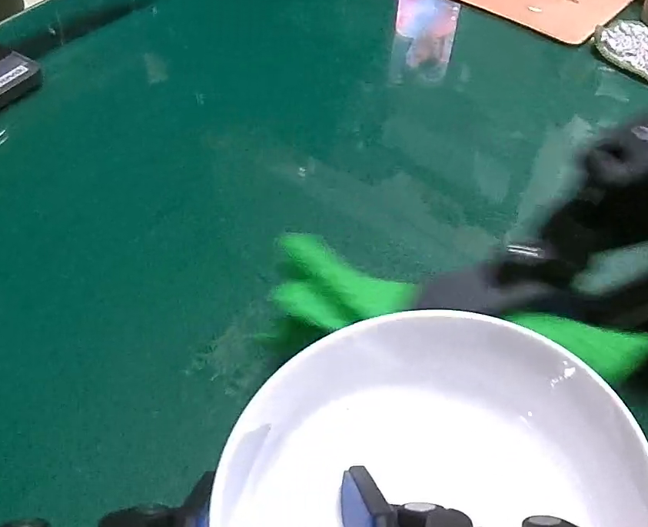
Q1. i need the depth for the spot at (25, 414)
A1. about 7.3 in

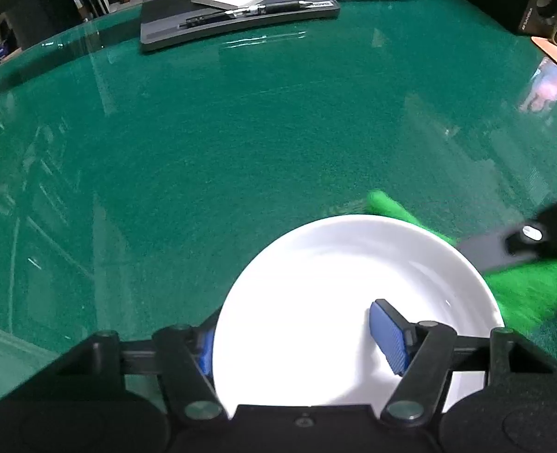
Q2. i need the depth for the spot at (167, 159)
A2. about 9.1 in

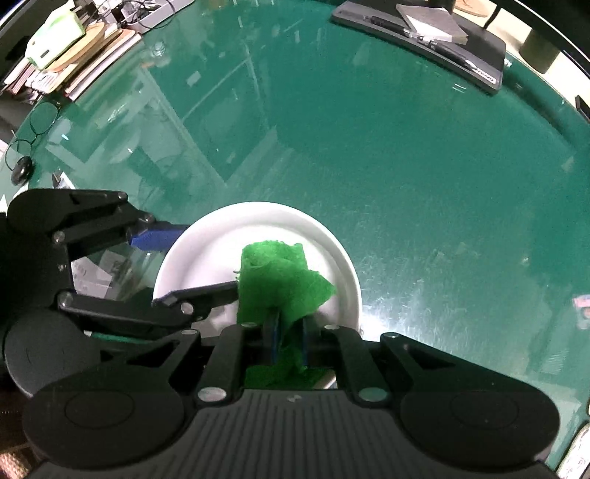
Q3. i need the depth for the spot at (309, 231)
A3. about 5.4 in

